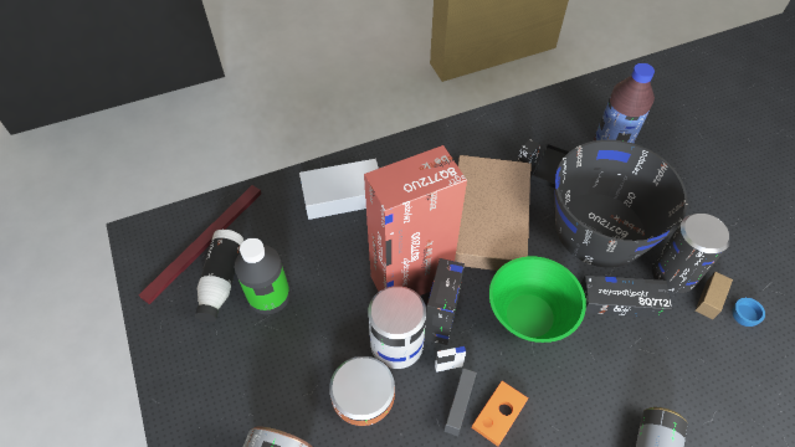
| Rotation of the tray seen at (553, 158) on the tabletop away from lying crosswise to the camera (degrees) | 63 |
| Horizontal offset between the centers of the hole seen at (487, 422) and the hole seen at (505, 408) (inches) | 1.2 |
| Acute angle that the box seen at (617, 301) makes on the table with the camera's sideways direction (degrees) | 4 |
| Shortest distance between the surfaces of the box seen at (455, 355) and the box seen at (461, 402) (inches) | 0.5 |
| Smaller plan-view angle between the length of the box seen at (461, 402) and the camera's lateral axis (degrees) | 71 |
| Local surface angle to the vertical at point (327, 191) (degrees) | 90 |
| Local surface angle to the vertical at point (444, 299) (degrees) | 90 |
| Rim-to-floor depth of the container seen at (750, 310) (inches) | 0.5 |
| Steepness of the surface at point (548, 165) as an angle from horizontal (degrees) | 1 |
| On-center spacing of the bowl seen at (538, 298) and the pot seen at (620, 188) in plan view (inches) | 7.9 |
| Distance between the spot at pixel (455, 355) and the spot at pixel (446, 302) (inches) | 3.1 |
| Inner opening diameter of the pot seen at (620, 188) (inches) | 7.1 |
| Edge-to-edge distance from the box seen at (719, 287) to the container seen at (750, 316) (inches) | 0.7 |
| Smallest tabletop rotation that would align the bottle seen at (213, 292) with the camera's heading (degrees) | 5 |
